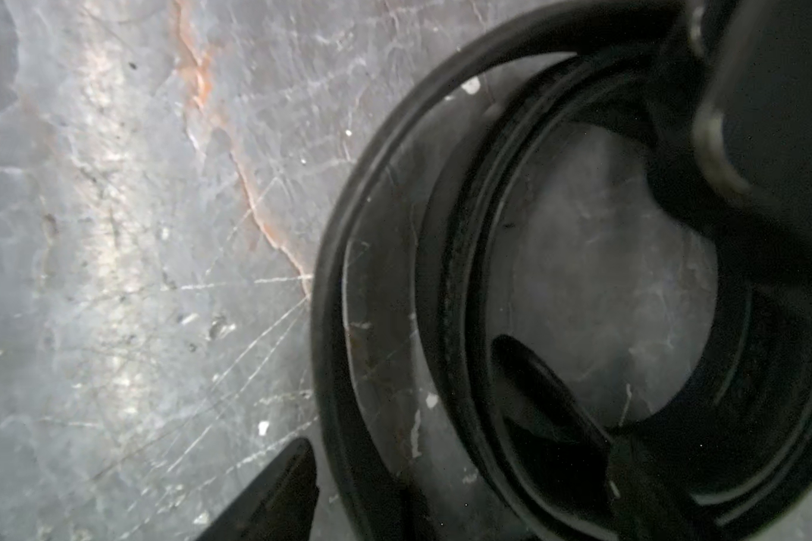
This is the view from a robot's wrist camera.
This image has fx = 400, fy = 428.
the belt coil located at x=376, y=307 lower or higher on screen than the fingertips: higher
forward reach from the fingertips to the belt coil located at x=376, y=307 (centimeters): 3.9
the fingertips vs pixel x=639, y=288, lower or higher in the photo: lower
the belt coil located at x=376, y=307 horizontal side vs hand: left
